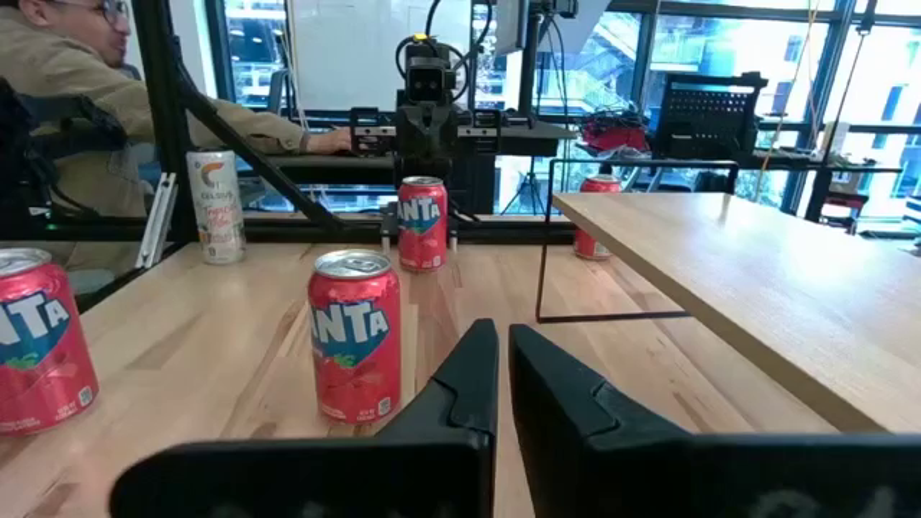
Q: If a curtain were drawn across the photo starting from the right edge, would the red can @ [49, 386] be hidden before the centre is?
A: no
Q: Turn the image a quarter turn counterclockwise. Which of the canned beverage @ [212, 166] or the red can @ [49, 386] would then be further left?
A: the canned beverage
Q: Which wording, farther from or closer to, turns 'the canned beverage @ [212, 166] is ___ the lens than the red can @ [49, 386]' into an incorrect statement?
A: closer to
